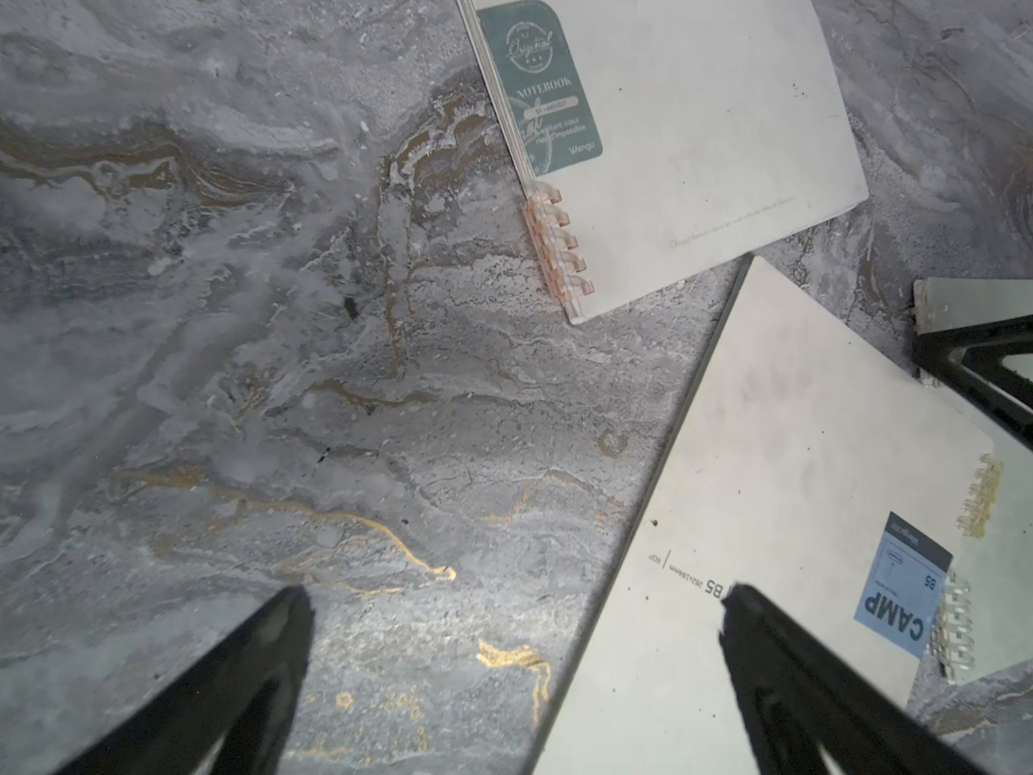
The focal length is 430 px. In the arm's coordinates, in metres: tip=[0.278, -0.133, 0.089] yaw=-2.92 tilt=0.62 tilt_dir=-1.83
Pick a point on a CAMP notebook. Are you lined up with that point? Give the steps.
CAMP notebook: at (1022, 606)
Spot straight below the gripper: (458, 517)
Error right in the picture: about 0.347 m
Error up in the picture: about -0.079 m
Picture right, in the arm's axes = (cos(yaw), sin(yaw)) = (cos(-2.92), sin(-2.92)) = (-0.976, -0.220)
Picture up, in the arm's axes = (-sin(yaw), cos(yaw)) = (0.220, -0.976)
Move = error right * picture right + error up * picture up = 0.347 * (-0.976, -0.220) + (-0.079) * (0.220, -0.976) = (-0.356, 0.001) m
New position = tip + move = (0.278, -0.133) + (-0.356, 0.001) = (-0.078, -0.132) m
Distance to move = sqrt((-0.356)^2 + 0.001^2) = 0.356 m
Lined up (within 0.02 m)? 0.356 >= 0.02, so no
